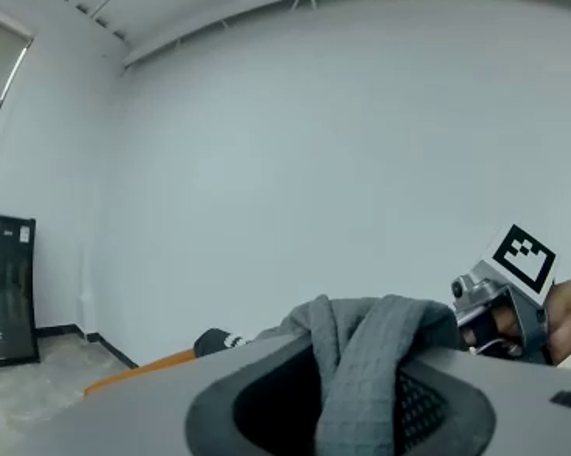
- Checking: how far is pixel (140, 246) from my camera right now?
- 159.3 cm.
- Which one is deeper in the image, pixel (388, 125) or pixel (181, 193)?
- Pixel (181, 193).
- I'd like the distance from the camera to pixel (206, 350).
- 110.5 cm.
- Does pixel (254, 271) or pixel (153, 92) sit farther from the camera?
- Pixel (153, 92).
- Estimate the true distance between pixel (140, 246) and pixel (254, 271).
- 97.6 cm.
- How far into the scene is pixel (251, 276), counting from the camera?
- 117.5 cm.
